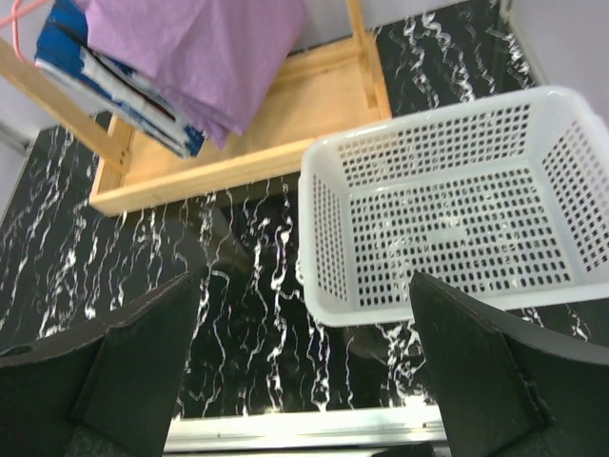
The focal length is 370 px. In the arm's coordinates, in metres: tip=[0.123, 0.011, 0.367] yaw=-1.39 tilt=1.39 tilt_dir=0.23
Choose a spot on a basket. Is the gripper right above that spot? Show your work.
Basket: at (481, 194)
Going straight down, the gripper lands at: (397, 387)
Offset right in the image ≈ 0.147 m
Offset up in the image ≈ 0.244 m
Image right, in the arm's axes = (cos(yaw), sin(yaw)) = (cos(-1.39), sin(-1.39)) = (0.180, -0.984)
Image up, in the arm's axes = (-sin(yaw), cos(yaw)) = (0.984, 0.180)
Move = offset right × image right + offset up × image up = 0.147 × (0.180, -0.984) + 0.244 × (0.984, 0.180) = (0.267, -0.101) m
New position = tip + move = (0.123, 0.011) + (0.267, -0.101) = (0.390, -0.090) m
Distance to move = √(0.267² + (-0.101)²) = 0.285 m
Lined up (within 0.02 m)? 0.285 ≥ 0.02, so no
